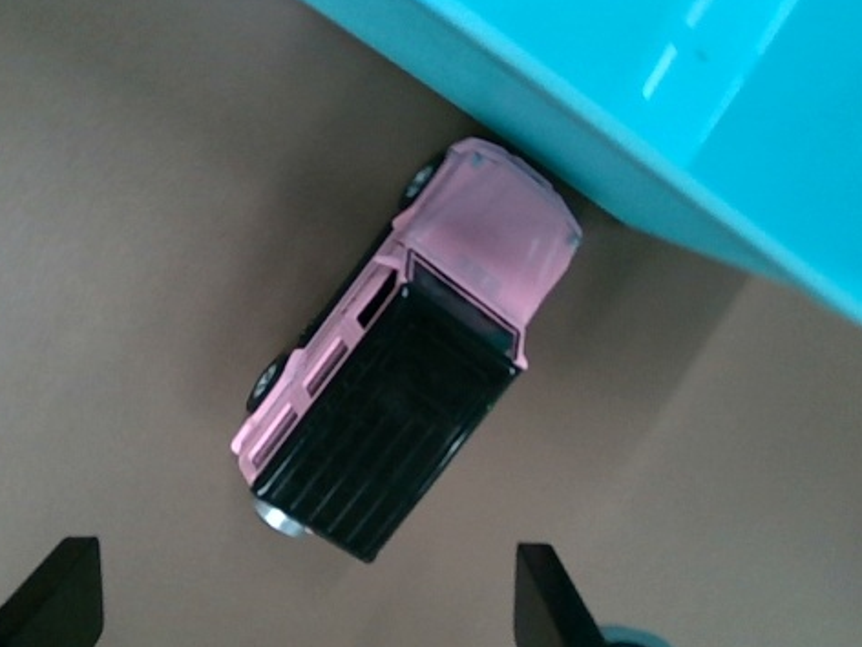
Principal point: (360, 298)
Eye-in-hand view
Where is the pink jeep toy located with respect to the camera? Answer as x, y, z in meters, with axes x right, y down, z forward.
(0.011, 0.015, 0.191)

